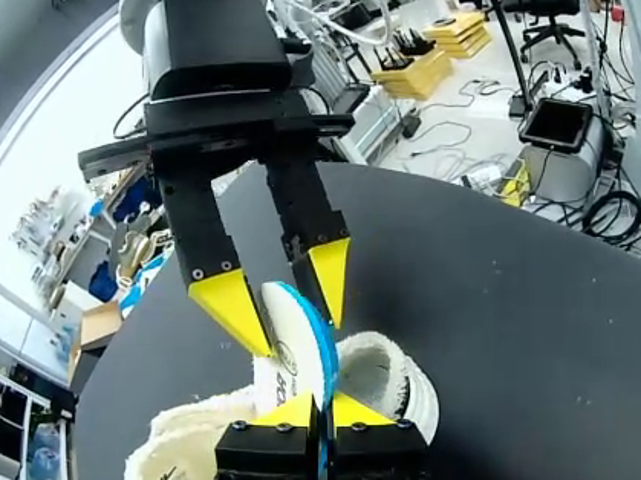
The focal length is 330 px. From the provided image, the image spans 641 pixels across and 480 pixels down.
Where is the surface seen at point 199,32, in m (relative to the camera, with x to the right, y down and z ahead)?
(-0.053, -0.094, 0.115)

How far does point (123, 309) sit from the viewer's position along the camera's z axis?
1.110 metres

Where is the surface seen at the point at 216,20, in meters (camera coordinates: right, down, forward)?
(-0.048, -0.104, 0.120)

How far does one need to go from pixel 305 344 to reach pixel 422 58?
2.234 meters

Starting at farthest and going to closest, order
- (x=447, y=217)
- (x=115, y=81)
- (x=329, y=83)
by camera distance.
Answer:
(x=115, y=81) > (x=329, y=83) > (x=447, y=217)

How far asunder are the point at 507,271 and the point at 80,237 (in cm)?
467.4

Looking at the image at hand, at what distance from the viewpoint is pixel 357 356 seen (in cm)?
16.1

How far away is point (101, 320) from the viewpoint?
1.165m

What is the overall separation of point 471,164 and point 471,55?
1.365 m

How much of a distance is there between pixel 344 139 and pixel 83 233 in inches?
150.11

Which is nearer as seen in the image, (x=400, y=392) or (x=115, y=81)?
(x=400, y=392)

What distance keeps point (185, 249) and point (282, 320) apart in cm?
4.9

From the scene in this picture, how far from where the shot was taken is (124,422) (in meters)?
0.334

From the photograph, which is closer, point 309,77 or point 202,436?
point 202,436

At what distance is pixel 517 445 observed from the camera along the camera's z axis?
4.66 inches

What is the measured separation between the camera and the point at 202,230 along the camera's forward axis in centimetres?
12.8

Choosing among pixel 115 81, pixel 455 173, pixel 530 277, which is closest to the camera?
pixel 530 277

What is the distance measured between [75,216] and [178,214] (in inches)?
190.72

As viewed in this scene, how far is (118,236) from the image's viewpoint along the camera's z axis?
114.4 cm

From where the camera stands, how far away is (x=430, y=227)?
24.7 centimetres

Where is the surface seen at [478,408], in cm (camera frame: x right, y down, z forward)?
(8.7, 9.1, 14.5)

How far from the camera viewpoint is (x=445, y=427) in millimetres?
149

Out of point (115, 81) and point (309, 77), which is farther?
point (115, 81)
